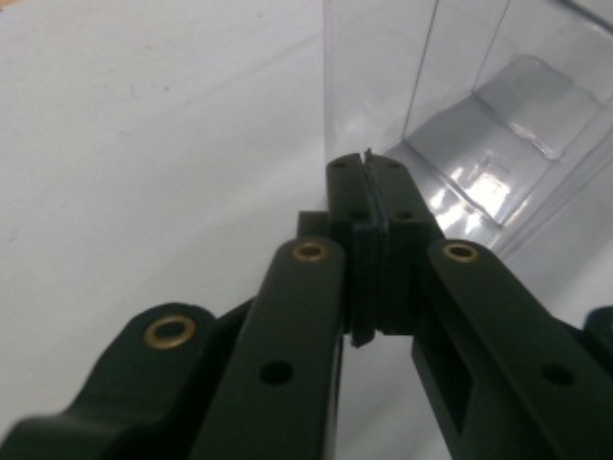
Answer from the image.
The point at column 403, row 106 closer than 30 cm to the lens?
Yes.
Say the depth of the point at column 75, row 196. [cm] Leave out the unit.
15.8
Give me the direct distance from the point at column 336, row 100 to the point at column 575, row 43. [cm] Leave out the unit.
12.1
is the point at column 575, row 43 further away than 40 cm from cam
No.
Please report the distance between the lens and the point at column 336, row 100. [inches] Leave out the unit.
7.0
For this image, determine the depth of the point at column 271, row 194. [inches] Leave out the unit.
6.1
